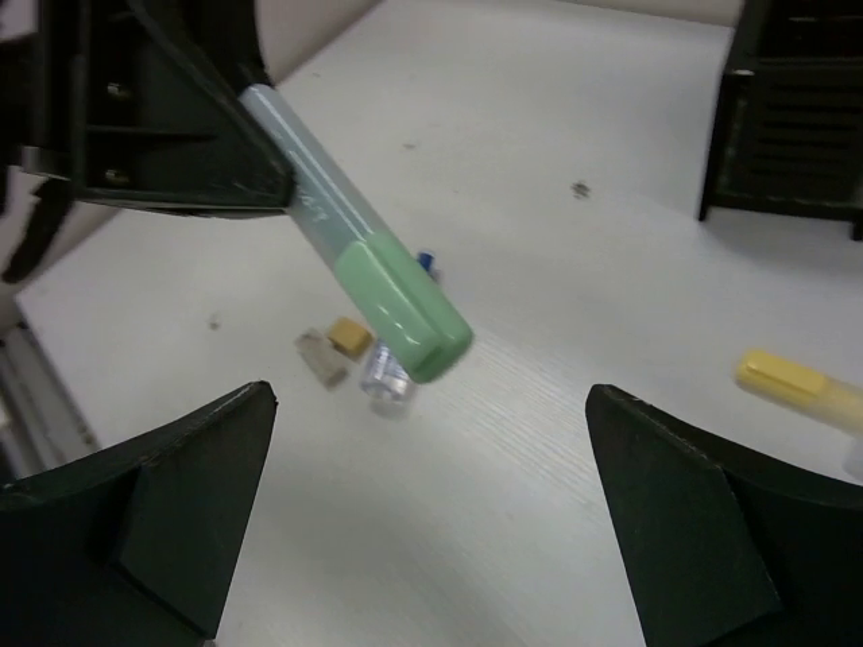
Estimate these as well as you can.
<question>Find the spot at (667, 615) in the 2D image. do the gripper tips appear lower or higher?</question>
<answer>Higher.</answer>
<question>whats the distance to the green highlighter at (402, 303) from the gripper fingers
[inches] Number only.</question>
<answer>1.1</answer>
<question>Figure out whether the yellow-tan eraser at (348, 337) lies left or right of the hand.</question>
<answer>left</answer>
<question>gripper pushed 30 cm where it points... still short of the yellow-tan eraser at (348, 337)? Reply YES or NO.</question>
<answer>NO.</answer>
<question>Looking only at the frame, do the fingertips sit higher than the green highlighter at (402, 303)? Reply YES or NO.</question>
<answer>NO.</answer>
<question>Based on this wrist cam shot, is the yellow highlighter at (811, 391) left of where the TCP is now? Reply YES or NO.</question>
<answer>NO.</answer>
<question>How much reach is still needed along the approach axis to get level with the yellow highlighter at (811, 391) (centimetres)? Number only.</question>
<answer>8.8</answer>
